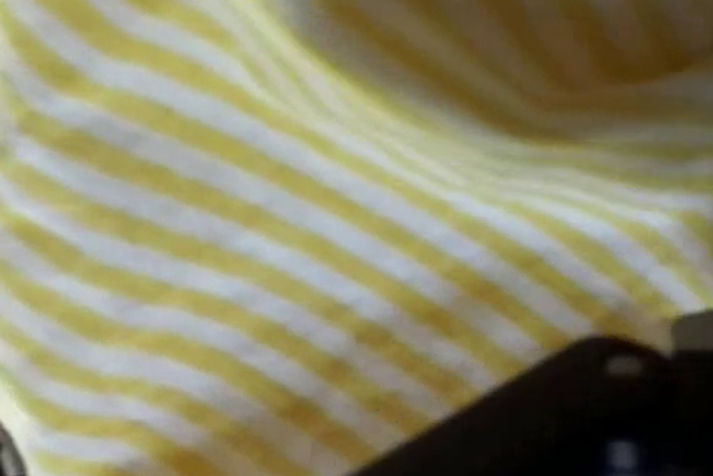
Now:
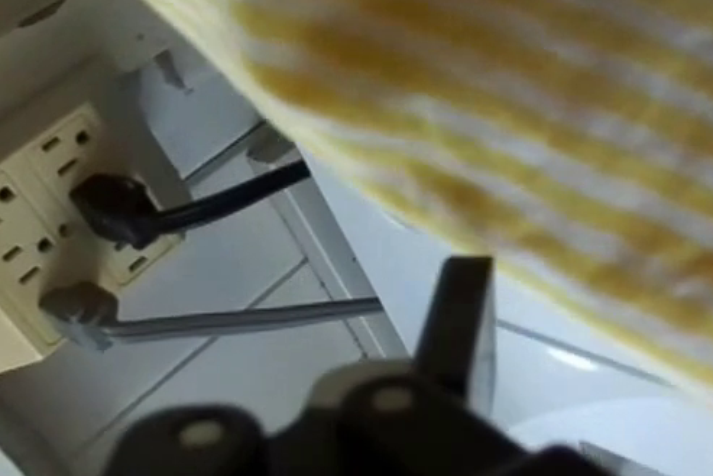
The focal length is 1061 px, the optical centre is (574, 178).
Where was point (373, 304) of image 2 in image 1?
out of view
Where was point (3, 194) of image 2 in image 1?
out of view
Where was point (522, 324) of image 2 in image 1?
out of view
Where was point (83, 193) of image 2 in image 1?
out of view
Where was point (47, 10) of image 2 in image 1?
out of view
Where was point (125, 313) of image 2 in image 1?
out of view
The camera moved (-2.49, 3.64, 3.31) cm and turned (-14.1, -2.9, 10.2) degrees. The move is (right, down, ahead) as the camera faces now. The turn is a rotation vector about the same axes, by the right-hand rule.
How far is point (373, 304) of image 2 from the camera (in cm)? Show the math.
Match in image 1: out of view, so can't triangulate
Depth by eye ≈ 49.7 cm
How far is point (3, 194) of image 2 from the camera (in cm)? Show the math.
Match in image 1: out of view, so can't triangulate
Depth by eye ≈ 44.4 cm
